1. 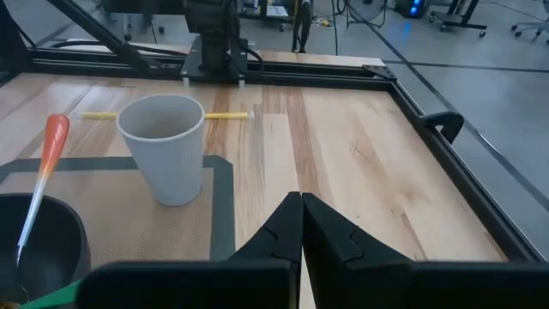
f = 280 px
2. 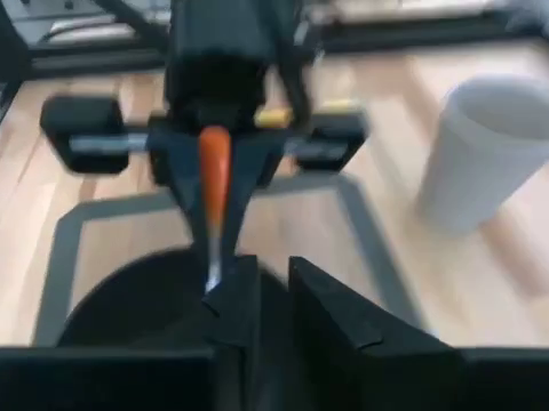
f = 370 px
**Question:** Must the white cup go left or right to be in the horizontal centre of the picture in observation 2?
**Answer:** left

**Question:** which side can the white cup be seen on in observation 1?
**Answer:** left

